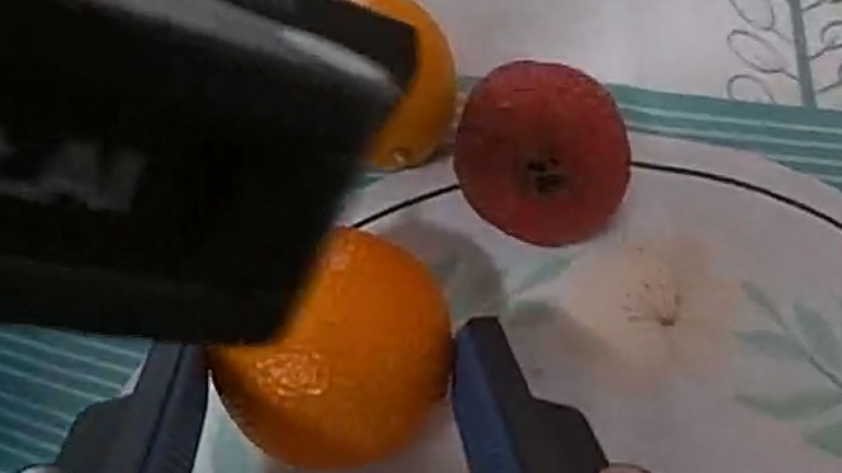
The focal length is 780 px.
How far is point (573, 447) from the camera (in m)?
0.09
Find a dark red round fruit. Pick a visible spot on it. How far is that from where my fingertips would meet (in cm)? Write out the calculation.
Where the fingertips would meet: at (334, 349), depth ≈ 12.9 cm
Dark red round fruit: at (539, 152), depth ≈ 12.5 cm
Forward = object depth - fingertip depth = 12.5 - 12.9 = -0.4 cm
Right of the fingertips ≈ 3.4 cm
Down from the fingertips ≈ -3.4 cm
Distance = √(forward² + right² + down²) = √((-0.4)² + 3.4² + (-3.4)²) = 4.8 cm
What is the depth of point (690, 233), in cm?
13.6
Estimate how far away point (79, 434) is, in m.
0.09
